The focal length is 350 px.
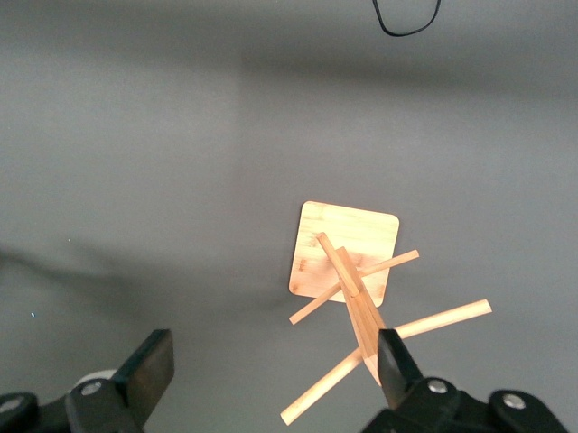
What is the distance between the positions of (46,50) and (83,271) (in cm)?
36.9

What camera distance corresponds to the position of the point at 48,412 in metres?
0.102

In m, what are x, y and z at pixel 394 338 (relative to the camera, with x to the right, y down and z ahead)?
(0.041, 0.048, 0.138)

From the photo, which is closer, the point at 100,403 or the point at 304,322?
the point at 100,403

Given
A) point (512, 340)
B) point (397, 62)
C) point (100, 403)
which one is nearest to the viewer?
point (100, 403)

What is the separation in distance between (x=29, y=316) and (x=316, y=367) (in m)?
0.522

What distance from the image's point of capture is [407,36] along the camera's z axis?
545 millimetres

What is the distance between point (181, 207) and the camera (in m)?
0.589

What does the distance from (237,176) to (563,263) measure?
56.7 centimetres

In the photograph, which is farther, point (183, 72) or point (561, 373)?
point (561, 373)

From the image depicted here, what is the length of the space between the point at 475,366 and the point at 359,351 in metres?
0.453

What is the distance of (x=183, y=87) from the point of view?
1.849 feet

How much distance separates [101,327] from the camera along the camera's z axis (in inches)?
24.39

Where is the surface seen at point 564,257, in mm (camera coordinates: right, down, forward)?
(459, 67, 583)

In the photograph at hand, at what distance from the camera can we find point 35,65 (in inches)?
22.25

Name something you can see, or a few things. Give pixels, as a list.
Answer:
- cable [396, 34]

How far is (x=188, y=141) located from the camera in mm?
574

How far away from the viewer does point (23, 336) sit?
62.5 cm
